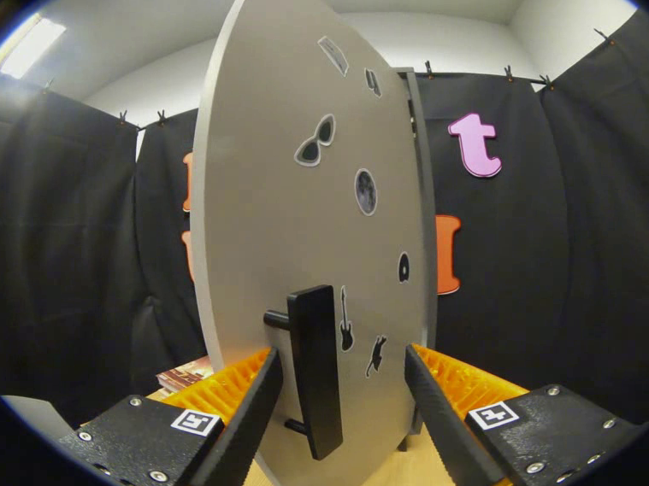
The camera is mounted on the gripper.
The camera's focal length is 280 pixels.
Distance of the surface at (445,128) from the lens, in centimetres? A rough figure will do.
~88 centimetres
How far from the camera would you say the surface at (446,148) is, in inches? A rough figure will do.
~35 inches
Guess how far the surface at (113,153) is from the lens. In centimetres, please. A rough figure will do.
~94 centimetres
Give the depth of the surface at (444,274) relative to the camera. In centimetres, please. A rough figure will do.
~90 centimetres
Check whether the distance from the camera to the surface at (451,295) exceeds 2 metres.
no
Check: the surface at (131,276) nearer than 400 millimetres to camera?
no
